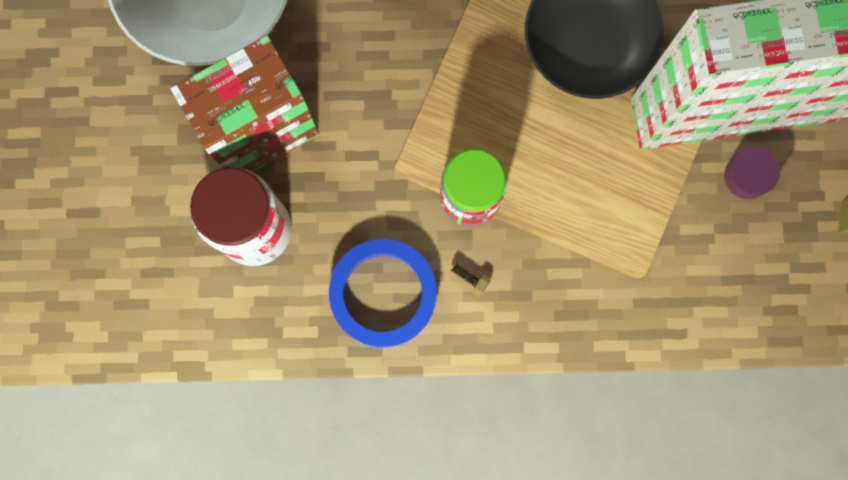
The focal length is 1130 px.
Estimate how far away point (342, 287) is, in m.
1.085
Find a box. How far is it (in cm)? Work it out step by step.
Position in the image: (246, 108)
Edge pixels: (198, 137), (294, 83)
Span in the image = sqrt((294 - 198)^2 + (137 - 83)^2) = 110 px
Real span: about 9.5 cm
Depth = focal length * real span / span in the image = 1130 * 9.5 / 110 = 97.6 cm
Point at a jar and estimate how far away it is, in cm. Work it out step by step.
Position in the image: (240, 216)
Edge pixels: (212, 245), (269, 188)
Span in the image = sqrt((269 - 212)^2 + (245 - 188)^2) = 81 px
Real span: about 6.9 cm
Depth = focal length * real span / span in the image = 1130 * 6.9 / 81 = 96.3 cm
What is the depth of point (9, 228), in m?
1.117
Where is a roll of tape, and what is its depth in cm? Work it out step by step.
Position in the image: (369, 253)
Edge pixels: (344, 255), (421, 331)
Span in the image = sqrt((421 - 344)^2 + (331 - 255)^2) = 108 px
Real span: about 10.4 cm
Depth = focal length * real span / span in the image = 1130 * 10.4 / 108 = 108.8 cm
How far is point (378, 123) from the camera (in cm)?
113.0
